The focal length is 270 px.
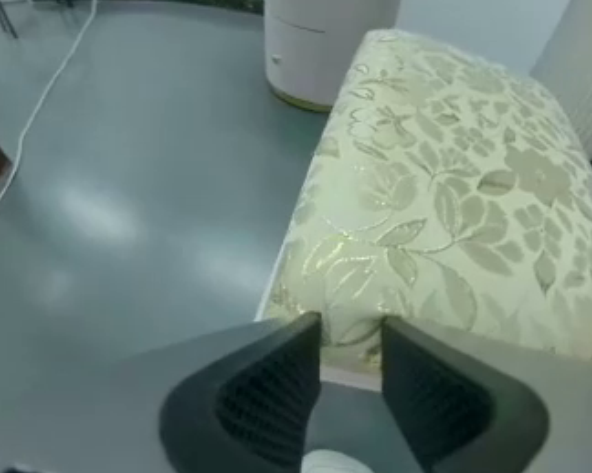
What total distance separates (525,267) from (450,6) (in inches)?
49.77

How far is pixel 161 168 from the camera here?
69.2 centimetres

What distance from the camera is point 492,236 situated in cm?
11.9

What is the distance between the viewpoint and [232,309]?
54.9 centimetres

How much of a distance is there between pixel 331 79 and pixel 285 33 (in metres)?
0.176

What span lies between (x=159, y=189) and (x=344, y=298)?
2.202 feet

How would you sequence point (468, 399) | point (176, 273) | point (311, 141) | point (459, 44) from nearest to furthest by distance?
point (468, 399) → point (176, 273) → point (311, 141) → point (459, 44)

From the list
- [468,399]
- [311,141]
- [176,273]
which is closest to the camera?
[468,399]

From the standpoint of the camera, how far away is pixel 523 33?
703 mm

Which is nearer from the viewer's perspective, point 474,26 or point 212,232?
point 212,232

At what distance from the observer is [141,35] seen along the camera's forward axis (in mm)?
1027

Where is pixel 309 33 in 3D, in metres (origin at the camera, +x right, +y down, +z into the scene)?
(0.017, -0.499, 0.570)

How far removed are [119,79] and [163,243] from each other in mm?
743

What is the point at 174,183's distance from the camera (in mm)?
674

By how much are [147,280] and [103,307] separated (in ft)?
0.352

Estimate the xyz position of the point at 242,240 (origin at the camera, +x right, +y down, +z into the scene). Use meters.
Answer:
(-0.118, 0.009, 0.615)

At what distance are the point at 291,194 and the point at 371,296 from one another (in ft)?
1.871

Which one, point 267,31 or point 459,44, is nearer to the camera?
point 267,31

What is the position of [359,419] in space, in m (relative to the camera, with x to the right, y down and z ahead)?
(0.098, 0.326, 0.447)

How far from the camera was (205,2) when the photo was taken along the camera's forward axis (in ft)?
3.772

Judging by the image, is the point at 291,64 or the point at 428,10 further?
the point at 428,10

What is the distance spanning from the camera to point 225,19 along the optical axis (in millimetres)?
1094

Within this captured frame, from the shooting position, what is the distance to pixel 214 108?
79.8cm
